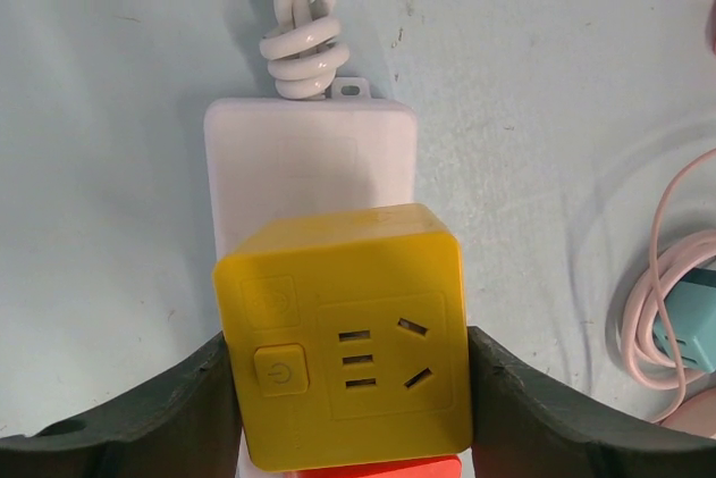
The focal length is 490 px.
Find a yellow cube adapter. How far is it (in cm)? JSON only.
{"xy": [339, 284], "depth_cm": 11.2}
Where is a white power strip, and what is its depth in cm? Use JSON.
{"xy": [313, 156], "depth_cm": 17.8}
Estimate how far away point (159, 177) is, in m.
0.197
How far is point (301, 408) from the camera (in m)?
0.119
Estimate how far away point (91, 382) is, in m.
0.224
